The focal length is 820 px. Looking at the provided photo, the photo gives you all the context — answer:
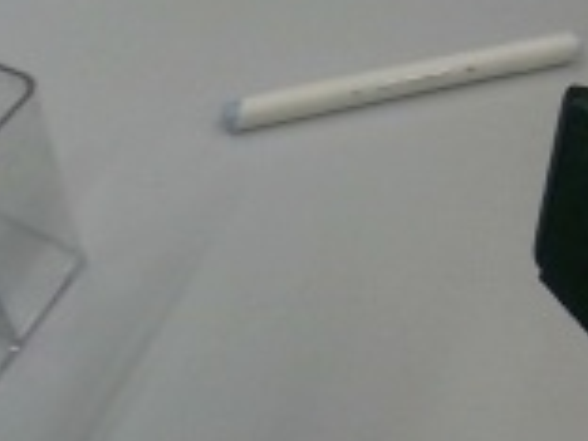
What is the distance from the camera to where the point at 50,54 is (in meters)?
0.365

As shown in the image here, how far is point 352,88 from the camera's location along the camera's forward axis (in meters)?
0.332

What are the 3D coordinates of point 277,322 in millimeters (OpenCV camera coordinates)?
(-7, 34, 280)

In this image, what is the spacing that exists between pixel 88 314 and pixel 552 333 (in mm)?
153

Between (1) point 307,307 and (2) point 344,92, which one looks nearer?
(1) point 307,307

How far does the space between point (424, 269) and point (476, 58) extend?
0.100 m

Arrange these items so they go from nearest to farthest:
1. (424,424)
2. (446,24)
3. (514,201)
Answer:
(424,424), (514,201), (446,24)

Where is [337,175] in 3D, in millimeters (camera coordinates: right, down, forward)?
(16, -18, 320)

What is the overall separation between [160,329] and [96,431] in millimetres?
40

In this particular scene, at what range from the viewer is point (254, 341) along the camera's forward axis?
0.275m

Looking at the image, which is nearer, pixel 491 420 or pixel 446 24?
pixel 491 420

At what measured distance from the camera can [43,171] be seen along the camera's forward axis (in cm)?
24.7

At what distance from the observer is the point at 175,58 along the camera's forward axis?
1.187 feet

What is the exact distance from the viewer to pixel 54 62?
0.361m

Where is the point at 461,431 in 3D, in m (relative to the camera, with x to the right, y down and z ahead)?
(0.049, 0.063, 0.257)

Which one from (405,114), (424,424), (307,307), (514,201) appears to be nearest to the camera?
(424,424)

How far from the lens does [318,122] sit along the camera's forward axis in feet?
1.105

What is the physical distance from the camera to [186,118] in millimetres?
339

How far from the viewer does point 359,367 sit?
270 mm

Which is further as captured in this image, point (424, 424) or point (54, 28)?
point (54, 28)

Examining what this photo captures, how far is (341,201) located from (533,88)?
9.9 cm

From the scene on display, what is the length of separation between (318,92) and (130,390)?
140 mm

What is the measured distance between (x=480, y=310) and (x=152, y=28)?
0.648 feet
